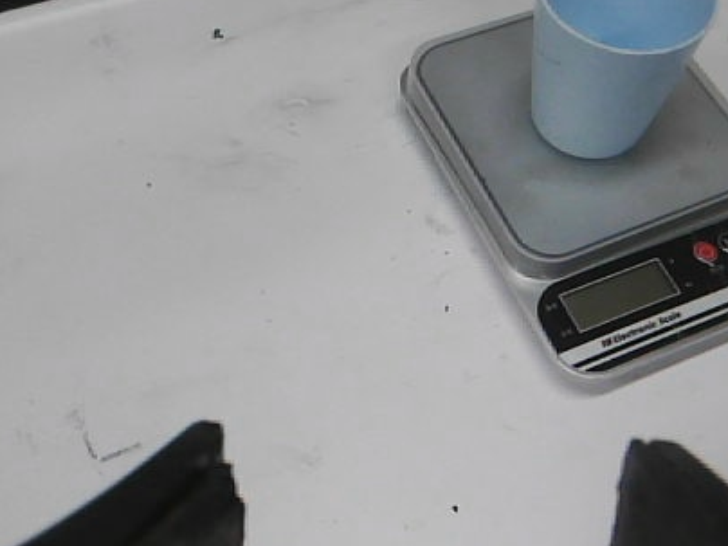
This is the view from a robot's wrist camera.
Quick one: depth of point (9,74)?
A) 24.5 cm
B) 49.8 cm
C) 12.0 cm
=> B)
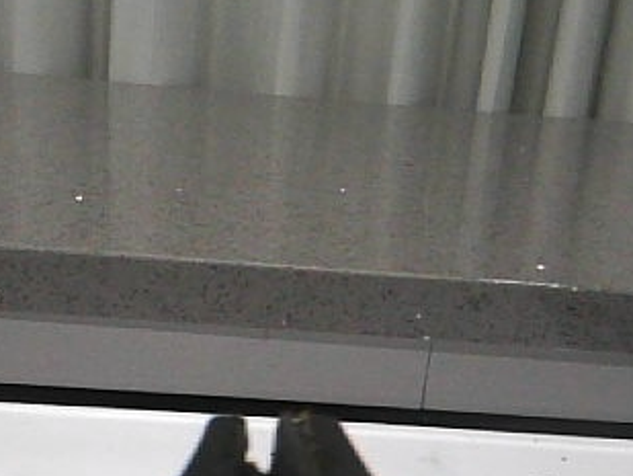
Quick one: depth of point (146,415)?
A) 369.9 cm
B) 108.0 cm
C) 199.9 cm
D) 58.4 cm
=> D)
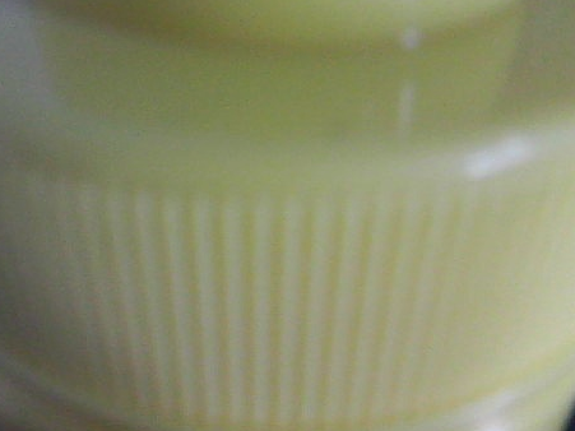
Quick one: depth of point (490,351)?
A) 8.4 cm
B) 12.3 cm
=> B)
